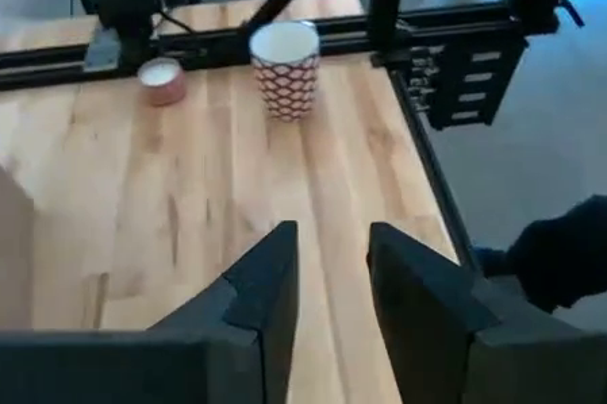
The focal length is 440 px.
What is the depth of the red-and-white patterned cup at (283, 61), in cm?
56.7
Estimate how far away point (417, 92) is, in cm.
72.8
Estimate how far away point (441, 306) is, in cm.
6.5
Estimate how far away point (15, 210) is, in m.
0.447
